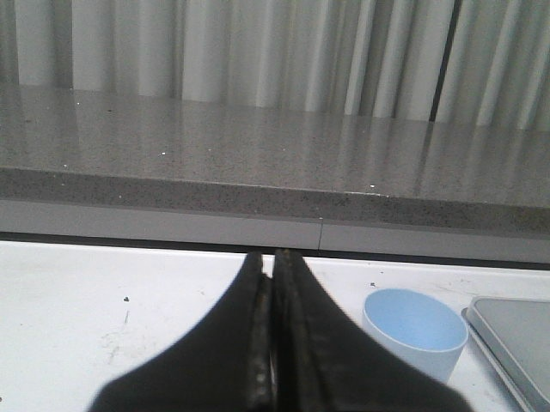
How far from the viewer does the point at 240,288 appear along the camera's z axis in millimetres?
100

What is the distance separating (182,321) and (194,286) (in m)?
0.063

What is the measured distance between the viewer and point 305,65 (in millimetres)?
1122

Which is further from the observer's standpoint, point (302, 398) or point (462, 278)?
point (462, 278)

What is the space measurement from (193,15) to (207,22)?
3.7 cm

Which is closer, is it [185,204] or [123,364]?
[123,364]

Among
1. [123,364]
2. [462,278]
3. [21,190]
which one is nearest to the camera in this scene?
[123,364]

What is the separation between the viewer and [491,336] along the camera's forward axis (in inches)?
15.17

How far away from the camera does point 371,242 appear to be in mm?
572

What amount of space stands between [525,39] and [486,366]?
103.4 centimetres

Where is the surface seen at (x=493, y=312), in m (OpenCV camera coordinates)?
(0.212, 0.122, 0.412)

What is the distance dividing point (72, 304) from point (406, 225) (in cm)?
40.4

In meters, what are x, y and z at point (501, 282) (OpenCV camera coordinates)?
(0.292, 0.124, 0.550)

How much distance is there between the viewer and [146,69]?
107.7cm

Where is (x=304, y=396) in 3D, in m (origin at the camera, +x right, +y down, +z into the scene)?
(0.004, 0.032, 0.066)

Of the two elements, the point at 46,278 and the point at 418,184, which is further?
the point at 418,184

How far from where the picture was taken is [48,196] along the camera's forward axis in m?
0.520

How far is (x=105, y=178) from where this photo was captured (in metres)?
0.513

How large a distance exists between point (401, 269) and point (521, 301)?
14.9 centimetres

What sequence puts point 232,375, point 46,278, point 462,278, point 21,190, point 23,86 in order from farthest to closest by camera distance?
point 23,86 > point 462,278 > point 21,190 > point 46,278 > point 232,375

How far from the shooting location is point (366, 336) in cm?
7.8

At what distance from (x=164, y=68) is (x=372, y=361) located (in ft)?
3.682

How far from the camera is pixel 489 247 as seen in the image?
22.92 inches
